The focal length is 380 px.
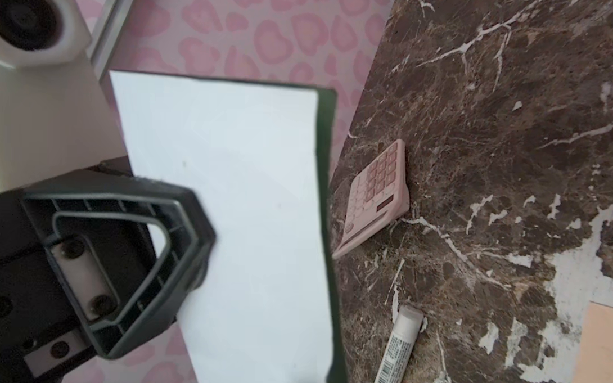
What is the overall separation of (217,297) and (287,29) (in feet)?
2.235

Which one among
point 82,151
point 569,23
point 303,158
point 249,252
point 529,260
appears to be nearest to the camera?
point 303,158

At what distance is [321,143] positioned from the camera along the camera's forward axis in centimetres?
6.9

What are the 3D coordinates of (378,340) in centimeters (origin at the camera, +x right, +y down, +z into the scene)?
(8.5, 16.1, 42.6)

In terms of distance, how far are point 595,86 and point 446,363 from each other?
26.1 centimetres

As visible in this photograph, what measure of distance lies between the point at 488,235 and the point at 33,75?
33.2cm

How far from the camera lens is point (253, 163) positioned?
0.275 ft

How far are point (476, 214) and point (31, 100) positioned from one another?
0.337 meters

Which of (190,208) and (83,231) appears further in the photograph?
(83,231)

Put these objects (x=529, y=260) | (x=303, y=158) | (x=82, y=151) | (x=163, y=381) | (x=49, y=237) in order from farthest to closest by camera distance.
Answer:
(x=163, y=381) → (x=529, y=260) → (x=82, y=151) → (x=49, y=237) → (x=303, y=158)

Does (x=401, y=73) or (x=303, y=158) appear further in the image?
(x=401, y=73)

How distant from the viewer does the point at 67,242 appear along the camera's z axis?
14.8 cm

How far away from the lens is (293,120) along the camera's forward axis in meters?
0.071

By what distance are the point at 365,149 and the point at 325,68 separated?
0.229 m

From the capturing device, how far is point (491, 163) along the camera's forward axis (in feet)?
1.178

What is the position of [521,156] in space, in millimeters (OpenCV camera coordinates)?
(203, -31, 328)

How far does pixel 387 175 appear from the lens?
0.483m

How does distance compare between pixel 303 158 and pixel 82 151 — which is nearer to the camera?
pixel 303 158

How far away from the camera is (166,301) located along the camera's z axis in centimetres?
13.1

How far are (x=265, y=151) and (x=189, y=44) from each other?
660 mm

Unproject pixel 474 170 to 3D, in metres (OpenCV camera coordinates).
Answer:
(0.178, -0.021, 0.376)

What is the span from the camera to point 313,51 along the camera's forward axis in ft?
2.450

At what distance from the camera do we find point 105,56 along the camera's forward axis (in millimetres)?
608
